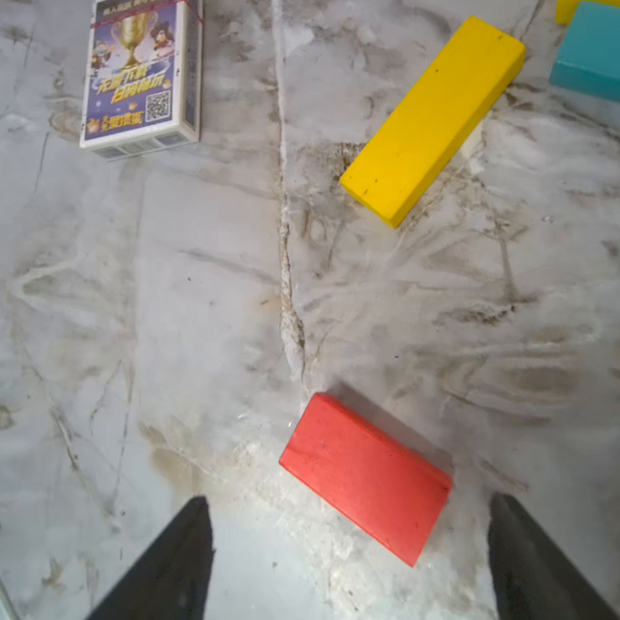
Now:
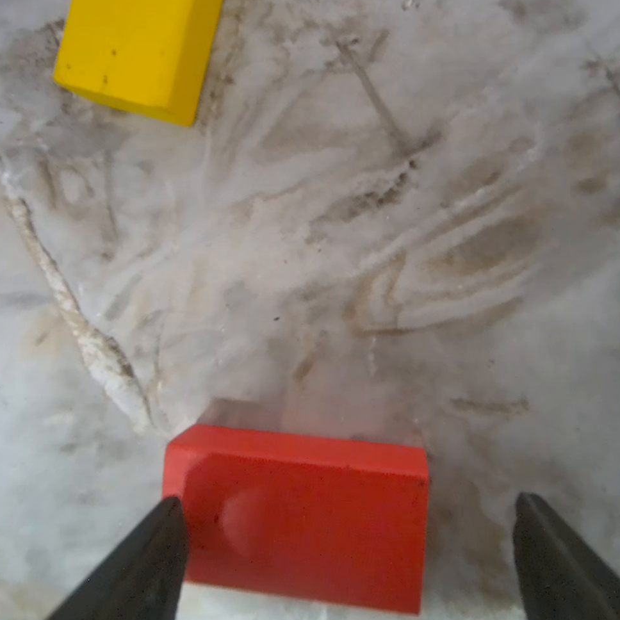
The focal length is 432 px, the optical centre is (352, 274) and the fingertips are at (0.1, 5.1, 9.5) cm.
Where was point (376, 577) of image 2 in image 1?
[395, 530]
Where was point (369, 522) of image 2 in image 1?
[407, 495]
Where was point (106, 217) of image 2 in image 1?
[327, 255]
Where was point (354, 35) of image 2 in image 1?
[507, 221]
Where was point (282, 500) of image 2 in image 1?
[359, 459]
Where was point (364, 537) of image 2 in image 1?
[400, 501]
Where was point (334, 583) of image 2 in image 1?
[369, 520]
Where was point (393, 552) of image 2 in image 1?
[412, 521]
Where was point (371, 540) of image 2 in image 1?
[403, 505]
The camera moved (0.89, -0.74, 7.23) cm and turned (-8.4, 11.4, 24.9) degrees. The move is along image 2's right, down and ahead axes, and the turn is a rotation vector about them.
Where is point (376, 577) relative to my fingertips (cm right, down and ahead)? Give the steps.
Same point in image 1: (395, 530)
Lens distortion: small
With the camera's turn undone = (395, 530) rotated by (8.4, -11.4, -24.9) degrees = (393, 428)
Disparity in y = 428 - 577 = -149 px
Pixels from centre = 428 - 274 = 154 px
Depth = (focal length * move down - pixels from centre * move ahead) / disparity = (432 * (-0.74) - 154 * 7.23) / (-149) = (-319.68 - 1113.42) / (-149) = -1433.1 / (-149) = 9.6 cm
Right of the camera ~ 0.5 cm
Down from the camera ~ 6.3 cm
From the fingertips = (right, down, depth) - fingertips = (0.5, 6.3, 9.6) - (0.1, 5.1, 9.5) = (0.4, 1.2, 0.1) cm
Between the fingers? maybe
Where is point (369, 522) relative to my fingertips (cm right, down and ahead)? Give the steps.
Same point in image 1: (407, 495)
Lens distortion: small
With the camera's turn undone = (407, 495) rotated by (8.4, -11.4, -24.9) degrees = (391, 396)
Disparity in y = 396 - 522 = -126 px
Pixels from centre = 396 - 274 = 122 px
Depth = (focal length * move down - pixels from centre * move ahead) / disparity = (432 * (-0.74) - 122 * 7.23) / (-126) = (-319.68 - 882.06) / (-126) = -1201.74 / (-126) = 9.5 cm
Right of the camera ~ 0.4 cm
Down from the camera ~ 5.1 cm
From the fingertips = (right, down, depth) - fingertips = (0.4, 5.1, 9.5) - (0.1, 5.1, 9.5) = (0.3, 0.0, 0.0) cm
Between the fingers? yes
